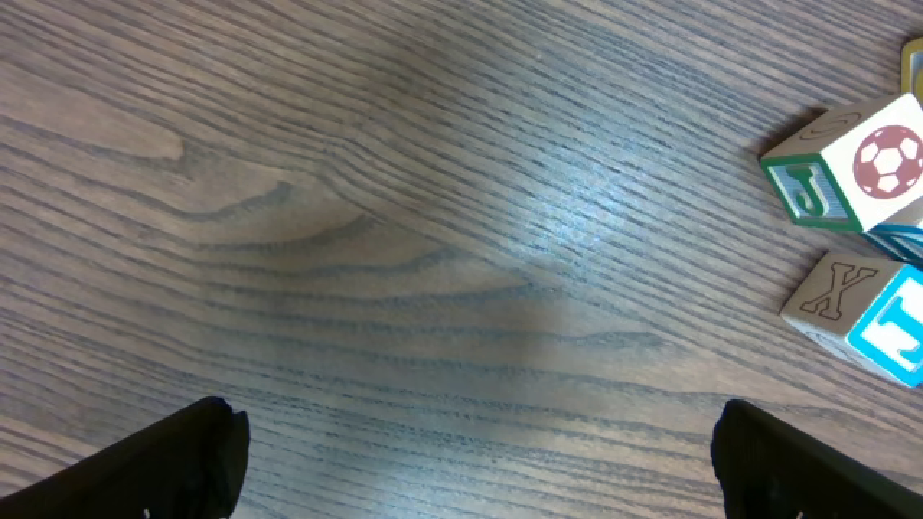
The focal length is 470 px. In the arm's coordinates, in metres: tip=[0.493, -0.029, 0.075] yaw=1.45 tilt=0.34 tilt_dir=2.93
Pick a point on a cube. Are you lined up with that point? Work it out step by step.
Cube: pixel (844, 170)
Where the gripper would land: (453, 327)
Gap right in the picture ≈ 0.114 m
Gap up in the picture ≈ 0.056 m
Picture right, in the arm's axes = (cos(yaw), sin(yaw)) = (cos(1.45), sin(1.45)) = (0.121, 0.993)
Picture up, in the arm's axes = (-sin(yaw), cos(yaw)) = (-0.993, 0.121)
Move = gap right · picture right + gap up · picture up = 0.114 · (0.121, 0.993) + 0.056 · (-0.993, 0.121) = (-0.042, 0.120) m
New position = tip + move = (0.493, -0.029) + (-0.042, 0.120) = (0.451, 0.091) m
Length of the move = √((-0.042)² + 0.120²) = 0.127 m
Lined up (within 0.02 m)? 0.127 ≥ 0.02, so no
